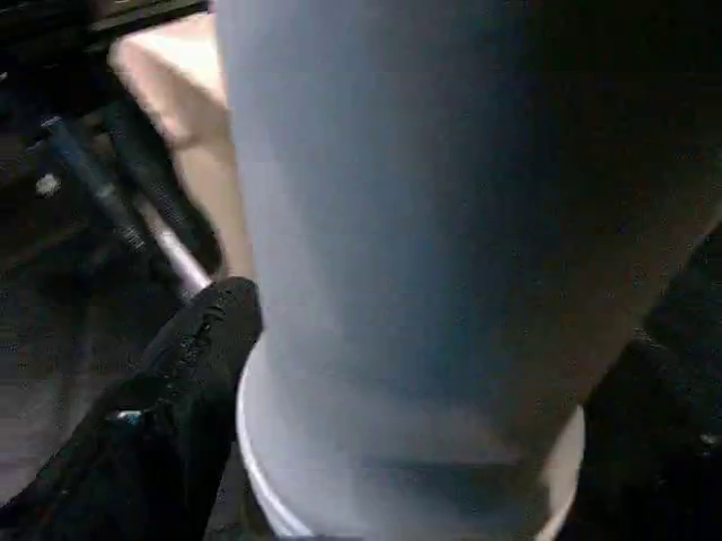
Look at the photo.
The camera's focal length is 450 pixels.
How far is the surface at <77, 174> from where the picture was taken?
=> 0.286 meters
